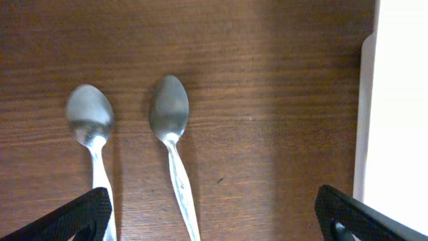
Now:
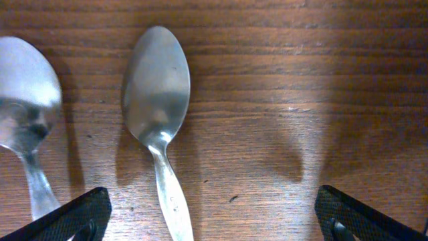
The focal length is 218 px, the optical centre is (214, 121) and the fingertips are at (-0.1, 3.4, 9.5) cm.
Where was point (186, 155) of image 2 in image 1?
[188, 151]
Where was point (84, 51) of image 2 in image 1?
[127, 91]
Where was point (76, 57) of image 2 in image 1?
[122, 94]
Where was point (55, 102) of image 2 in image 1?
[110, 121]
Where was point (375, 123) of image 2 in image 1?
[304, 126]
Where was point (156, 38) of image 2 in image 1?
[169, 82]
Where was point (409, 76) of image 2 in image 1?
[320, 96]
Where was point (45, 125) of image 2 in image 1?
[103, 134]
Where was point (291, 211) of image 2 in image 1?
[259, 189]
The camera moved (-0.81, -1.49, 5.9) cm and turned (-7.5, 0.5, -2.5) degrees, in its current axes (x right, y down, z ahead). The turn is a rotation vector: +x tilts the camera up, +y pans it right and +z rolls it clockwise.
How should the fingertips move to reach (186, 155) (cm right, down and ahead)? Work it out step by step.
Same point in image 1: (188, 151)
Lens distortion: small
Without the rotation = (188, 151) rotated by (7.5, -0.5, 2.5) degrees = (186, 121)
Shift in y = 121 − 155 = -34 px
Pixels from centre = 121 − 121 = 0 px
Depth = (focal length × move down − pixels from centre × move ahead) / shift = (218 × (-1.49) − 0 × 5.9) / (-34) = (-324.82 − 0) / (-34) = -324.82 / (-34) = 9.6 cm
Right of the camera = (x − centre x) × depth / focal length = (186 − 214) × 9.6 / 218 = -1.2 cm
Down from the camera = (y − centre y) × depth / focal length = (155 − 121) × 9.6 / 218 = 1.5 cm
From the fingertips = (right, down, depth) − fingertips = (-1.2, 1.5, 9.6) − (-0.1, 3.4, 9.5) = (-1.1, -1.9, 0.1) cm
Between the fingers? maybe
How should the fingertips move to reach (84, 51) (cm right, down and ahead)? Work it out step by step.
Same point in image 1: (127, 91)
Lens distortion: small
Without the rotation = (127, 91) rotated by (7.5, -0.5, 2.5) degrees = (124, 57)
Shift in x = 124 − 84 = 40 px
Pixels from centre = 124 − 214 = -90 px
Depth = (focal length × move right − pixels from centre × move ahead) / shift = (218 × (-0.81) − (-90) × 5.9) / 40 = (-176.58 − (-531)) / 40 = 354.42 / 40 = 8.9 cm
Right of the camera = (x − centre x) × depth / focal length = (84 − 214) × 8.9 / 218 = -5.3 cm
Down from the camera = (y − centre y) × depth / focal length = (51 − 121) × 8.9 / 218 = -2.9 cm
From the fingertips = (right, down, depth) − fingertips = (-5.3, -2.9, 8.9) − (-0.1, 3.4, 9.5) = (-5.2, -6.3, -0.6) cm
Between the fingers? no
